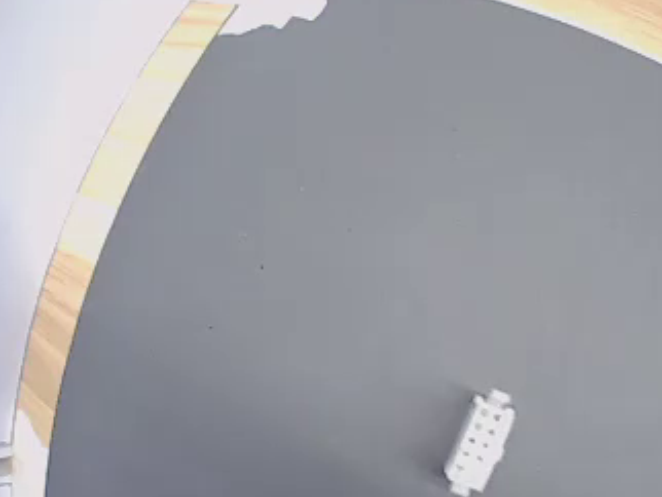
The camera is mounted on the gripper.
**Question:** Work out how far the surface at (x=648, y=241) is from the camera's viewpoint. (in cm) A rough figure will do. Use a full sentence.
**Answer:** The range from the camera to the surface at (x=648, y=241) is 16 cm.

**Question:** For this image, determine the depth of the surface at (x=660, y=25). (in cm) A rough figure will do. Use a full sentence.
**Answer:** Looking through the camera, the surface at (x=660, y=25) is about 18 cm away.

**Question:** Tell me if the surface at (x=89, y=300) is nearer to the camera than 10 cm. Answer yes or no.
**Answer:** no

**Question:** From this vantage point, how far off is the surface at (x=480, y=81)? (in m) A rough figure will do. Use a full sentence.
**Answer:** From the lens, the surface at (x=480, y=81) is about 0.19 m away.

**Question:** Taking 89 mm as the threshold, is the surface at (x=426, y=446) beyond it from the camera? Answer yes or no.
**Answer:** yes

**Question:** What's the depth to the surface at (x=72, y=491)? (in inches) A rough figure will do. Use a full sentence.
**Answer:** Along the camera's viewing axis, the surface at (x=72, y=491) is 8 in out.

